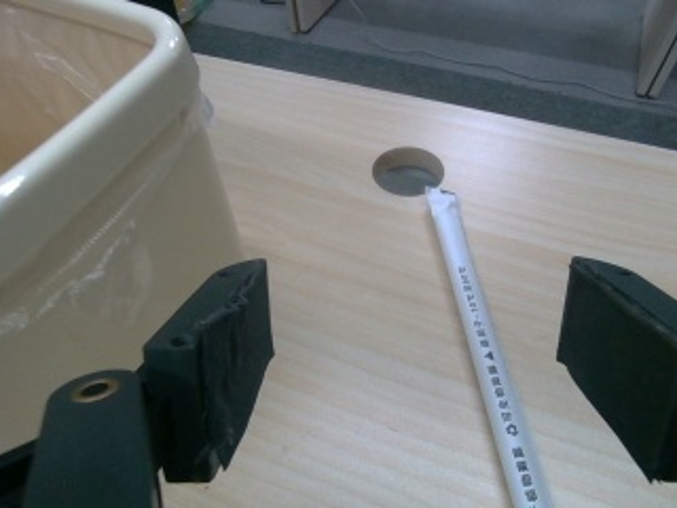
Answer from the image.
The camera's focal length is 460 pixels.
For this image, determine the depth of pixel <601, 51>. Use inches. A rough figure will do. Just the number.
60

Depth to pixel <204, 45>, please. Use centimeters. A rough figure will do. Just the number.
167

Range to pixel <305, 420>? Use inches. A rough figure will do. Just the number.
9

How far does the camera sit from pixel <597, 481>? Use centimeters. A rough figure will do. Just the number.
19

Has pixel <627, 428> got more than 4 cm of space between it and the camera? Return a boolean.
True

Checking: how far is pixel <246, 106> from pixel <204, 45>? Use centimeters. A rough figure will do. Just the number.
149

